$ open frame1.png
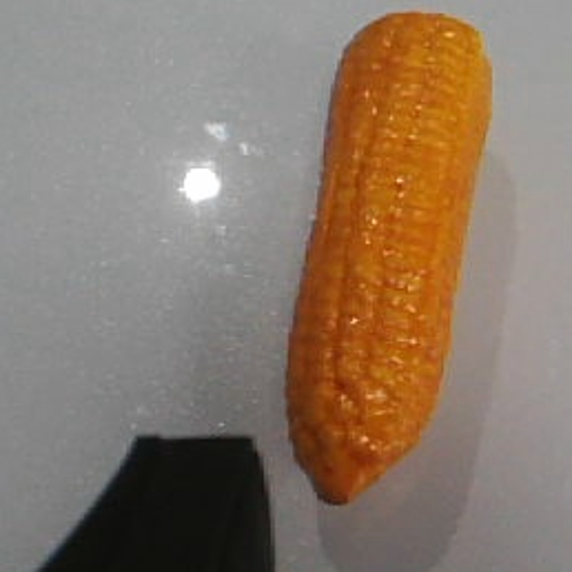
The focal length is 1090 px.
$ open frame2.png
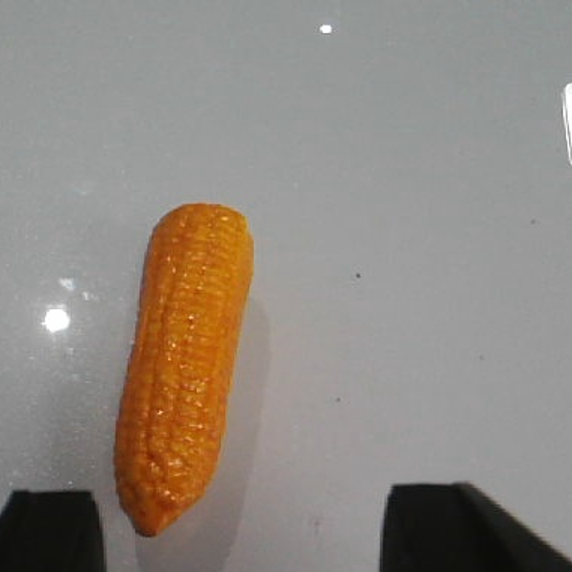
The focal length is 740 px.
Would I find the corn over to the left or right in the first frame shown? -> right
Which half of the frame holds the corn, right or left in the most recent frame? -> left
